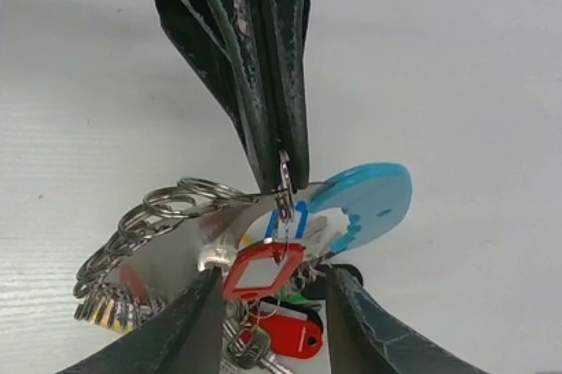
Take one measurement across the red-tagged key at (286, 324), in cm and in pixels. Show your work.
Physical size ≈ 2.8 cm
Endpoints: (281, 353), (291, 305)
Size in the image = √((291 - 281)² + (353 - 305)²) = 49 px
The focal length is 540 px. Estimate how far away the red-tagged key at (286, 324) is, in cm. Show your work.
Distance = focal length · physical size / size in the image = 540 · 2.8 / 49 = 30.9 cm
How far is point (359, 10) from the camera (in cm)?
43.1
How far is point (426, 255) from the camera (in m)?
0.359
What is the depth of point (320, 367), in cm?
31.2
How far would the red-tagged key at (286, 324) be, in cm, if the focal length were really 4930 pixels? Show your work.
Distance = focal length · physical size / size in the image = 4930 · 2.8 / 49 = 281.7 cm
